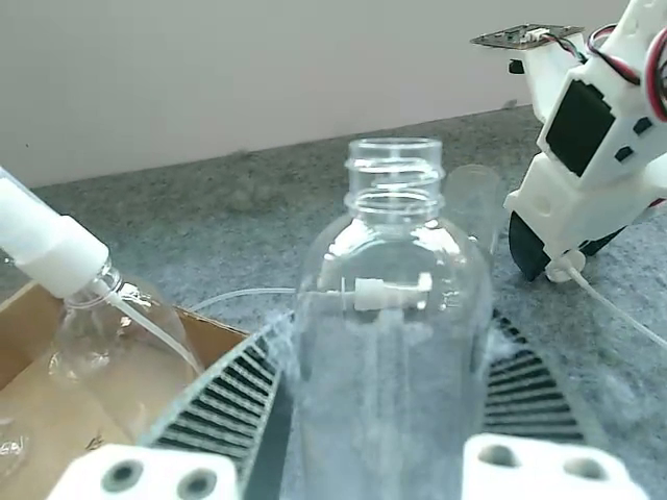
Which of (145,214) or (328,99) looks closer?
(145,214)

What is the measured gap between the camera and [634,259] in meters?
0.284

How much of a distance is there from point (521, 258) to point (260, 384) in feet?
0.706

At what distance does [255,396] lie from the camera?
0.100 metres

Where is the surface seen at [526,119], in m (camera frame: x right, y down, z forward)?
(0.178, -0.120, 0.432)

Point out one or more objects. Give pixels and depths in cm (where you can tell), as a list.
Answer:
- pale wall (210, 73): 39.7 cm
- uncapped clear bottle (395, 314)

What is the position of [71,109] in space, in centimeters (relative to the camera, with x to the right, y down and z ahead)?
(-22.0, -11.8, 39.9)

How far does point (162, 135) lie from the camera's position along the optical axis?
424mm

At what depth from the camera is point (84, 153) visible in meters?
0.424

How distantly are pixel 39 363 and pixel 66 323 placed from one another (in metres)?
0.134

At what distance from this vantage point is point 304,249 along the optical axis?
327 millimetres

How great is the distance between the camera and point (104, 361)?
17.3 centimetres

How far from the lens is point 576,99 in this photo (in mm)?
201

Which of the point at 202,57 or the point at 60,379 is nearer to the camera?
the point at 60,379

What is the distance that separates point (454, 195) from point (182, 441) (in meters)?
0.305

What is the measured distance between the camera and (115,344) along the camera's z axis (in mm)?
172

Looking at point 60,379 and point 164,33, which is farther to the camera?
point 164,33

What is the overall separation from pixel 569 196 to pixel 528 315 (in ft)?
0.236
